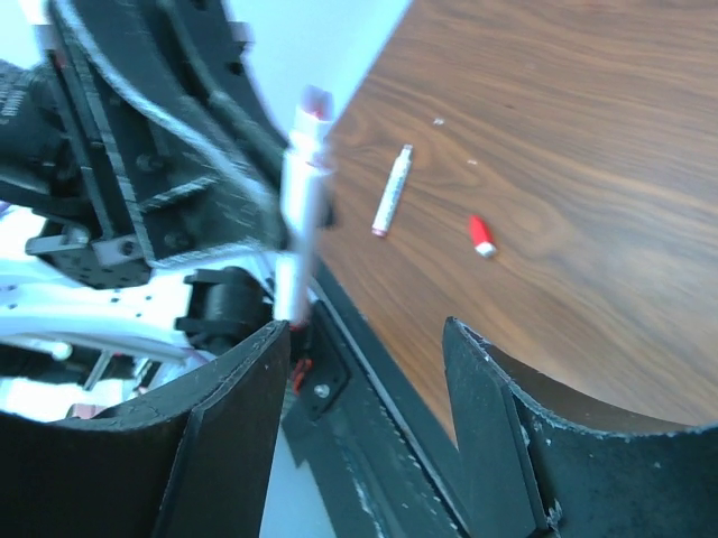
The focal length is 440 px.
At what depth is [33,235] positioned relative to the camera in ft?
0.930

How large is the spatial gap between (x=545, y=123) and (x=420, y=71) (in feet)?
0.752

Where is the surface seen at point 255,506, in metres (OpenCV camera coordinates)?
(-0.027, 0.056, 0.106)

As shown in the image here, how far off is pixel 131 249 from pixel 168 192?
35 mm

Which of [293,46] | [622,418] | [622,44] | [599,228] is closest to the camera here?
[622,418]

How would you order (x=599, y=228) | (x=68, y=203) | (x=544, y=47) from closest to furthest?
1. (x=68, y=203)
2. (x=599, y=228)
3. (x=544, y=47)

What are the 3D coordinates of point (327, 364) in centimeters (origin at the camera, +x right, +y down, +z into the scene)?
(-4.4, 9.6, 47.9)

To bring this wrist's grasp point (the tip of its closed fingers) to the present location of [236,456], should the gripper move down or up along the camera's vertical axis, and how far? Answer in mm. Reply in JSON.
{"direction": "down", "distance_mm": 20}

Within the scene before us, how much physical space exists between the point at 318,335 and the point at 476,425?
417 mm

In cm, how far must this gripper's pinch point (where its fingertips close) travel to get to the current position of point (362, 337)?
32.1

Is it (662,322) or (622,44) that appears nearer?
(662,322)

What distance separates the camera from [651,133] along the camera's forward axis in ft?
1.015

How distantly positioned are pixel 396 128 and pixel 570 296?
32.5 centimetres

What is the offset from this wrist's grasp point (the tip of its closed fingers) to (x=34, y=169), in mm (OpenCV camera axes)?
(-161, -70, 63)

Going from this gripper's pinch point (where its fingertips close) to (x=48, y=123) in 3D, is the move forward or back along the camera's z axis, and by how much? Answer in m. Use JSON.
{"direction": "forward", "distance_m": 0.058}

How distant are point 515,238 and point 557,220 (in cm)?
3.6

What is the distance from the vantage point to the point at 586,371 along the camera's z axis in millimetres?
290

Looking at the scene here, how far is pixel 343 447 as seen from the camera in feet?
1.395

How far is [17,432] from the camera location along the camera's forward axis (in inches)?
1.54

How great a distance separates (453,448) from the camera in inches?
13.59

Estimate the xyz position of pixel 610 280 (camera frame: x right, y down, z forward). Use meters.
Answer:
(0.165, 0.003, 0.297)

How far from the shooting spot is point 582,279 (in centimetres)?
31.2

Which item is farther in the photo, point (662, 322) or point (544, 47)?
point (544, 47)

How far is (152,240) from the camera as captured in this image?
0.161 meters

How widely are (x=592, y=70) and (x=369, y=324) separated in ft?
1.007

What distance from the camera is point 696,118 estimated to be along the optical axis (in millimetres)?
290

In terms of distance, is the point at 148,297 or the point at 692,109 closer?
the point at 692,109
